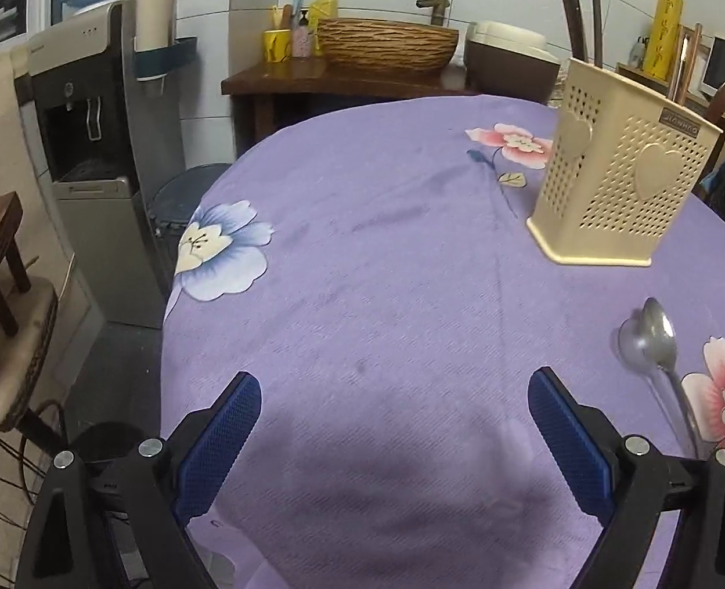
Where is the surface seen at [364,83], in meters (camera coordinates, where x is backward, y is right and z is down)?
(-0.706, -0.003, -0.474)

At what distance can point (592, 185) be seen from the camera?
20.3cm

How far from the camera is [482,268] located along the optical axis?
243 mm

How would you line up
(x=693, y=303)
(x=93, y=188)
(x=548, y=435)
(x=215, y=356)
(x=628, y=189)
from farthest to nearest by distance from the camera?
(x=93, y=188) > (x=693, y=303) > (x=628, y=189) > (x=215, y=356) > (x=548, y=435)

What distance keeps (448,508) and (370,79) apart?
32.72 inches

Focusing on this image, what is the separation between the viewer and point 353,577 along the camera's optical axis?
0.110 metres

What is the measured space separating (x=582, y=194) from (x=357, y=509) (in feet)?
0.792

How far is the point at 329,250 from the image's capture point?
0.809ft

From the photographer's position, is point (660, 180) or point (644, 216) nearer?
point (660, 180)

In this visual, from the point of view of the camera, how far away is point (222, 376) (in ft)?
0.568

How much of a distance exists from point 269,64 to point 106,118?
1.703ft

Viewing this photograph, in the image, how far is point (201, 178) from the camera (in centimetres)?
84.3

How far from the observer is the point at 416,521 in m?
0.128

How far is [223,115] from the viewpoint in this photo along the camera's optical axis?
0.828 metres

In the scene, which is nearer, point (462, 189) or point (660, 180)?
point (660, 180)

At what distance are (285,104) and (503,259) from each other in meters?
0.812

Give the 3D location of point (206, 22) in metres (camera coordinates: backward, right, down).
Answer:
(-0.641, -0.417, -0.670)

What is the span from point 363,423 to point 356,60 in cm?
83.6

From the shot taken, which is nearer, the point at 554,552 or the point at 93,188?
the point at 554,552

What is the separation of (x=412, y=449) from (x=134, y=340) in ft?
3.737

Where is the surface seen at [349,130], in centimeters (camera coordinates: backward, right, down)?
(-41.4, -2.0, -20.4)

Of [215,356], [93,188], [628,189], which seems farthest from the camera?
[93,188]

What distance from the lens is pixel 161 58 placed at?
1.782 ft
